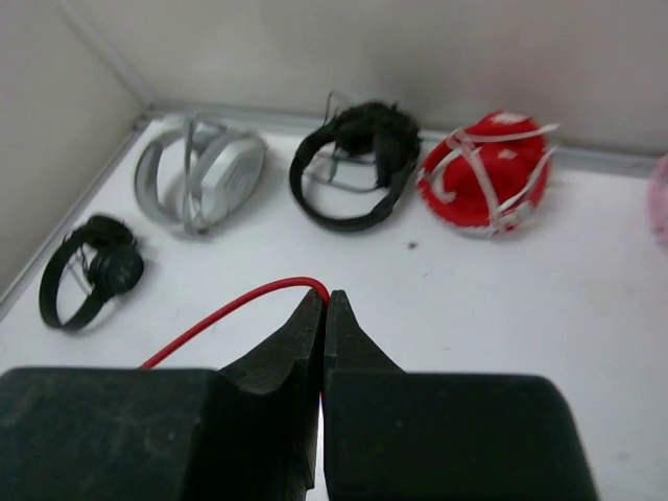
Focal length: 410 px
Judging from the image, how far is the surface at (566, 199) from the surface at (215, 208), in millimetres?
433 mm
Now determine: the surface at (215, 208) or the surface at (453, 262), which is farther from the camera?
The surface at (215, 208)
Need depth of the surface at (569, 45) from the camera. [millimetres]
402 mm
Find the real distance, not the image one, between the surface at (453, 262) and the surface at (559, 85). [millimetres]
226 mm
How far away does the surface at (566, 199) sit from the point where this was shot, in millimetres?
465 mm
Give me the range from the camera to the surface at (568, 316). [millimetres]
402 mm
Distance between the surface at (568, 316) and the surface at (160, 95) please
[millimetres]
821 mm
